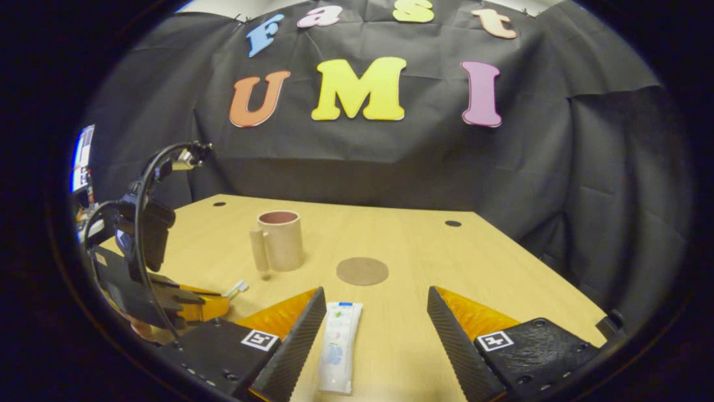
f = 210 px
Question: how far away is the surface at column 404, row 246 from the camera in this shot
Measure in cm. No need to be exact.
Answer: Its depth is about 45cm.

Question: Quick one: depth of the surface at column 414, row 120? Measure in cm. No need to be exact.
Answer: It's about 68cm away.

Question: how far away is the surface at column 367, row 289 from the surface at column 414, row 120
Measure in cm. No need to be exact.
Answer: Close to 65cm.

